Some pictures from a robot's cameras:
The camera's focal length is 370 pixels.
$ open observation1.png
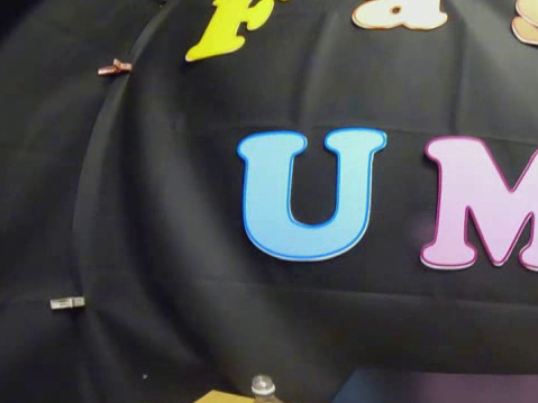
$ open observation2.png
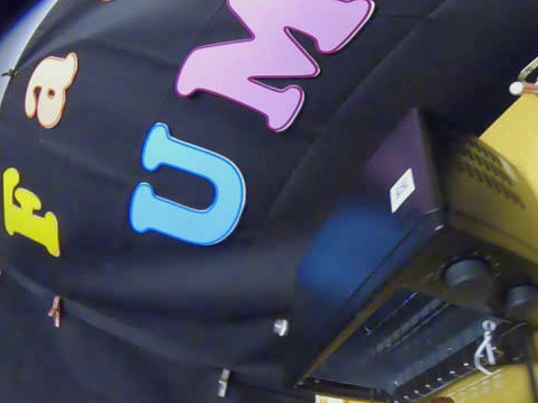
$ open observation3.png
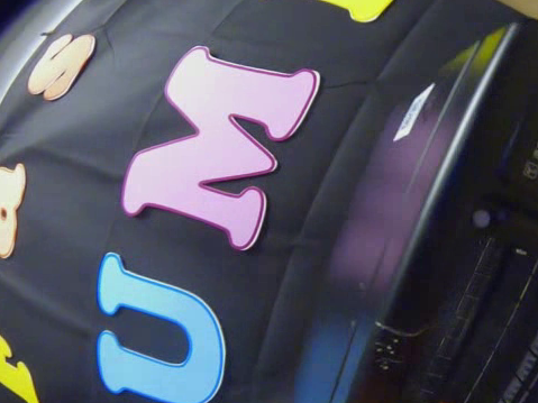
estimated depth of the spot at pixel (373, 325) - 3.9 inches
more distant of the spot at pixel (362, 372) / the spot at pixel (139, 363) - the spot at pixel (139, 363)
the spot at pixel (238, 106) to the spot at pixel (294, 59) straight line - 5.5 inches
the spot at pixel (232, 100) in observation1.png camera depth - 35.5 inches
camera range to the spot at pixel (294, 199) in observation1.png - 31.1 inches
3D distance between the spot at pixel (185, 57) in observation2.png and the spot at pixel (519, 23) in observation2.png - 26.3 inches
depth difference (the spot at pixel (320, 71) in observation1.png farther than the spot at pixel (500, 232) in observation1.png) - 8.6 inches
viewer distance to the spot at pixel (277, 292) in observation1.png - 30.2 inches
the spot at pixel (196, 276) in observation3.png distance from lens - 26.8 inches
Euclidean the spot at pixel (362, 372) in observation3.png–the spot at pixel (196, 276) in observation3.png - 24.1 inches
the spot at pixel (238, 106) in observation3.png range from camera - 26.6 inches
